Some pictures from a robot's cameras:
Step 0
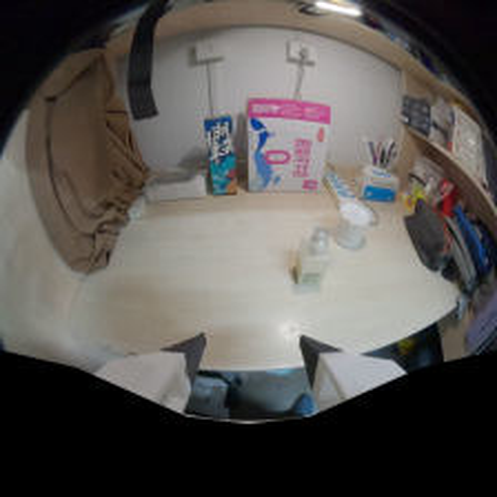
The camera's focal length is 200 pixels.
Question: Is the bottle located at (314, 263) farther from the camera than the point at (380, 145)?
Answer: no

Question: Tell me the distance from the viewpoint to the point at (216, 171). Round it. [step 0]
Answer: It's roughly 50 cm from the lens.

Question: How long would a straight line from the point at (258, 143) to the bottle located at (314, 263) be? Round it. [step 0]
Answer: Best guess: 34 cm.

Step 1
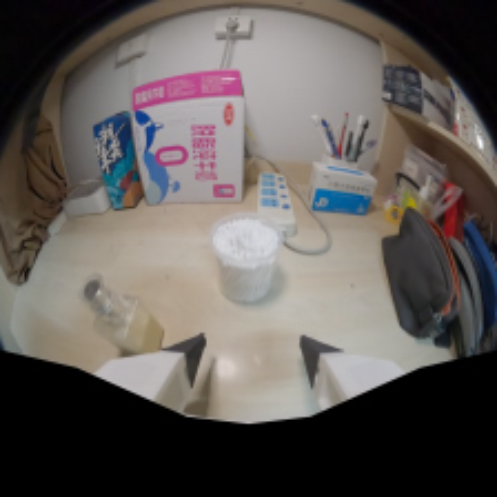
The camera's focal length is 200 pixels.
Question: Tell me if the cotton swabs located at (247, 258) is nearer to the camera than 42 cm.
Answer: yes

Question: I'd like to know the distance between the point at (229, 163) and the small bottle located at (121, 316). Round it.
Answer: Straight line: 31 cm.

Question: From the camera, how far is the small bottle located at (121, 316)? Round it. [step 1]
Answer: Its depth is about 13 cm.

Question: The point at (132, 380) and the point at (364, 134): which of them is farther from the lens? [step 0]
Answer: The point at (364, 134), I'd say.

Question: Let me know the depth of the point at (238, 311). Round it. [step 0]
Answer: Depth: 31 cm.

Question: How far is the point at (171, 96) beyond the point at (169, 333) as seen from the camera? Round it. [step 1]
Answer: 4 cm behind.

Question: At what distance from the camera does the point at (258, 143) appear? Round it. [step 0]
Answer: Roughly 45 cm.

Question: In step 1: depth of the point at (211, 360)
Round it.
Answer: Approximately 18 cm.

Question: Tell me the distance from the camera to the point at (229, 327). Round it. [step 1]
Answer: Roughly 21 cm.

